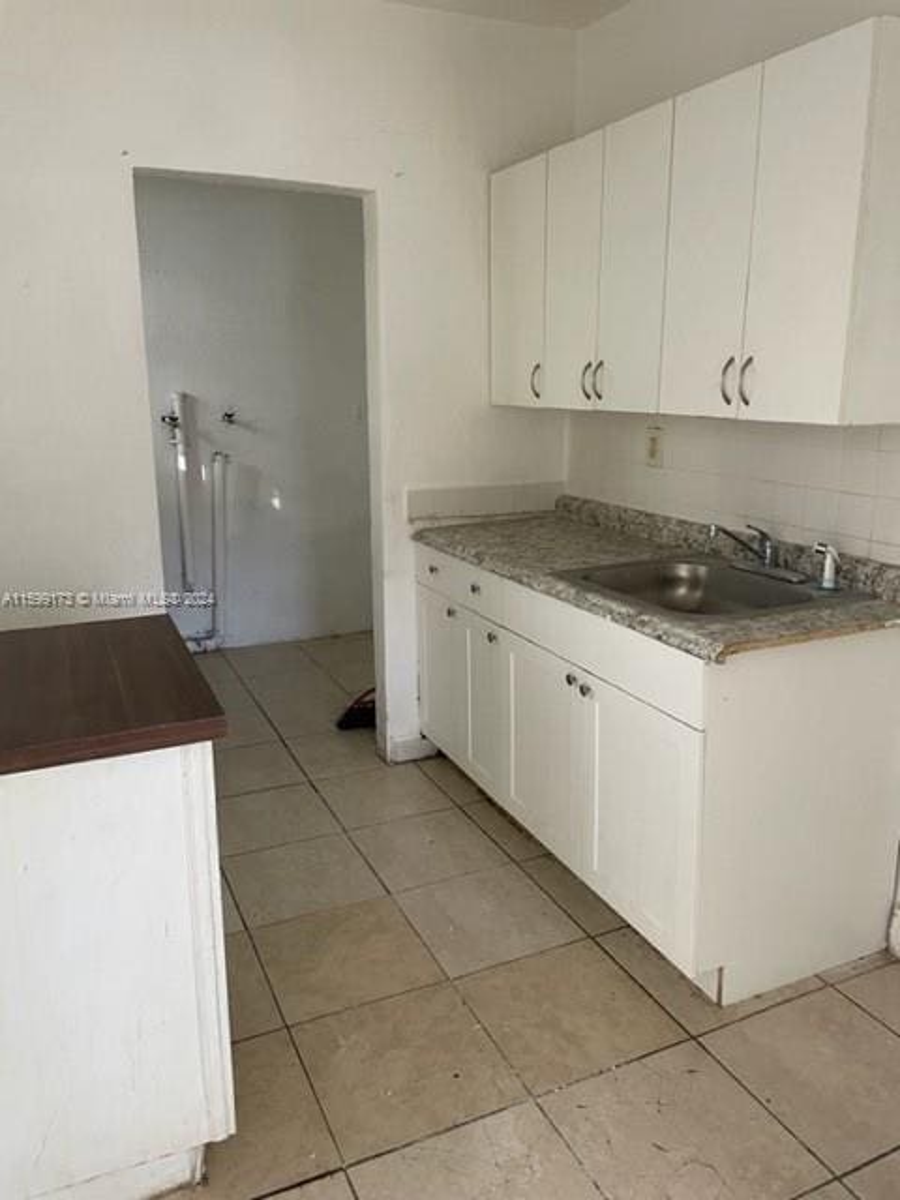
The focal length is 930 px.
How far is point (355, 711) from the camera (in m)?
3.736
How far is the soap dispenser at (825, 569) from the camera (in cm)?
223.6
